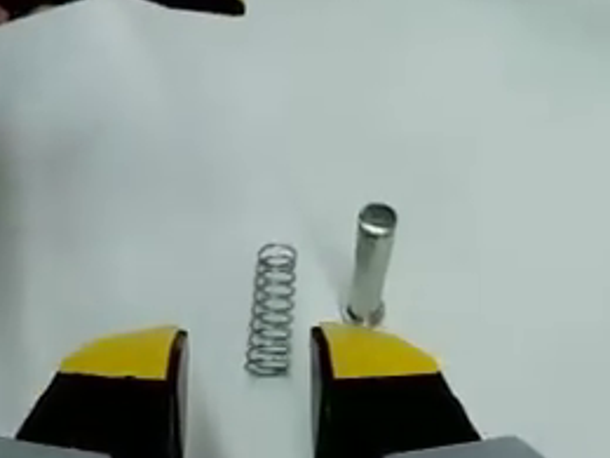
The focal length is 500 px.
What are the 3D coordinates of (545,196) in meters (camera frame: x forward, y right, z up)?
(0.221, 0.116, 0.010)

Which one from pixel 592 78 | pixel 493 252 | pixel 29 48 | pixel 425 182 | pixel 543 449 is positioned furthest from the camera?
pixel 29 48

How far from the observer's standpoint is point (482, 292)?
0.627 ft

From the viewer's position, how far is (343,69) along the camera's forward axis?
292 mm

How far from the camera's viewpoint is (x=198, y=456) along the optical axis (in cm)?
15.2

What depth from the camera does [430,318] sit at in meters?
0.185

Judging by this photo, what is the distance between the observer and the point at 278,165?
0.240m

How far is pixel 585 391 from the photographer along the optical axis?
15.9 centimetres

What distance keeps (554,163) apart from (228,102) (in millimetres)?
183

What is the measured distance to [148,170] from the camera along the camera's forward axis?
0.238 meters

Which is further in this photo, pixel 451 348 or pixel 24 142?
pixel 24 142

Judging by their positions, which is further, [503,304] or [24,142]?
[24,142]

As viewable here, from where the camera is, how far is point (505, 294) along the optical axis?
0.189 meters

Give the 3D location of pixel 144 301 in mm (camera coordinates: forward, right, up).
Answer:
(191, -63, -31)

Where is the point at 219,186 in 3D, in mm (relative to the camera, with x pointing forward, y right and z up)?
(232, -40, 20)

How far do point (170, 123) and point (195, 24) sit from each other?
0.117 metres

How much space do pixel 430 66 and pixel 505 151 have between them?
0.083 metres

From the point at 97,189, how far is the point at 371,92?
160 millimetres

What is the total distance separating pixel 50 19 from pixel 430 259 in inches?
14.25

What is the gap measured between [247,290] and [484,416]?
0.338ft

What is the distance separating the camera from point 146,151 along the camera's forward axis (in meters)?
0.247

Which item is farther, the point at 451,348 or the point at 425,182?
the point at 425,182

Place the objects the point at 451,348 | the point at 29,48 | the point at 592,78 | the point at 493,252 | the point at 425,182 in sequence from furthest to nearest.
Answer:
the point at 29,48, the point at 592,78, the point at 425,182, the point at 493,252, the point at 451,348
